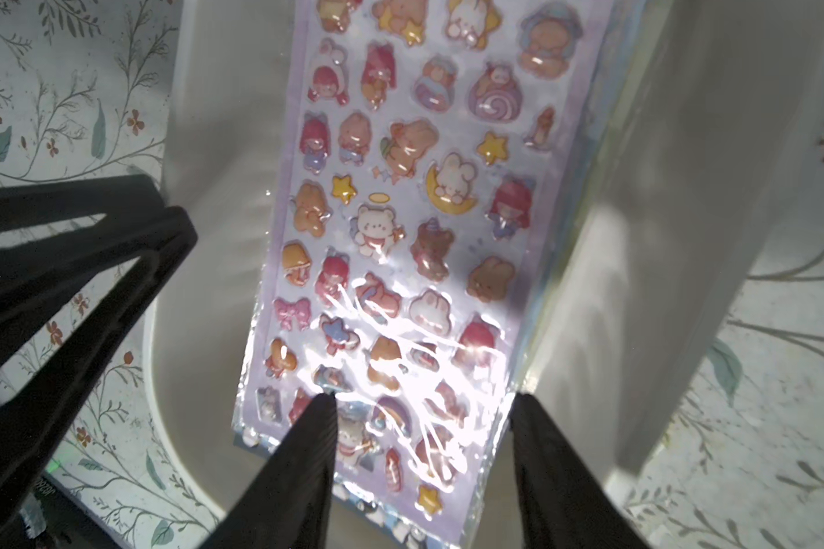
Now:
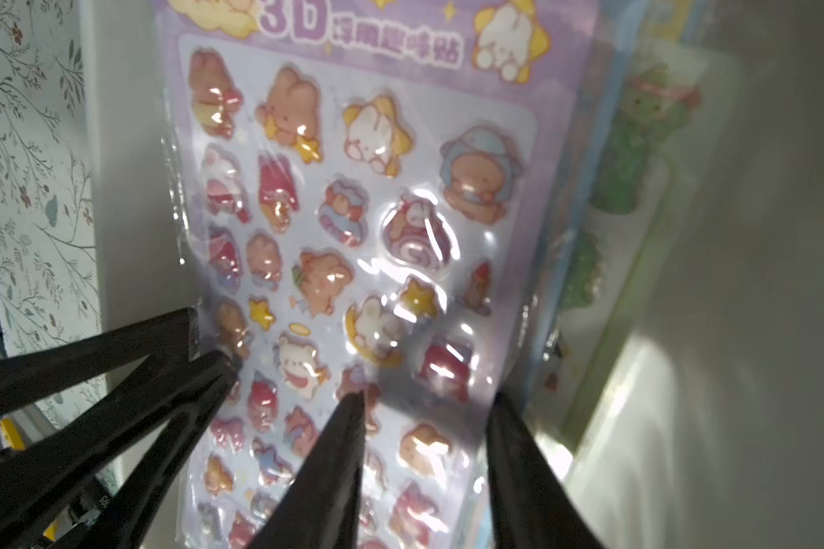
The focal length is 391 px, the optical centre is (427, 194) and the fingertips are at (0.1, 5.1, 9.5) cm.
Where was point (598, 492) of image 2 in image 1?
[570, 335]
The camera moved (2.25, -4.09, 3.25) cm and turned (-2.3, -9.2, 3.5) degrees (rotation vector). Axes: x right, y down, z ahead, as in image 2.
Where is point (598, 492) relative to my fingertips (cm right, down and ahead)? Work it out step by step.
Same point in image 1: (570, 335)
Lens distortion: small
Corrected for the turn = (570, 335) rotated by (2.3, 9.2, -3.5) degrees = (652, 316)
Shift in y = 316 - 492 = -176 px
Pixels from centre = 316 - 194 = 122 px
Depth = (focal length · move down - pixels from centre · move ahead) / shift = (391 · (-4.09) - 122 · 3.25) / (-176) = (-1599.19 - 396.5) / (-176) = -1995.69 / (-176) = 11.3 cm
Right of the camera ≈ 5.0 cm
Down from the camera ≈ 8.0 cm
From the fingertips = (right, down, depth) - fingertips = (5.0, 8.0, 11.3) - (0.1, 5.1, 9.5) = (4.9, 2.9, 1.8) cm
Is that point where the fingertips would close? no
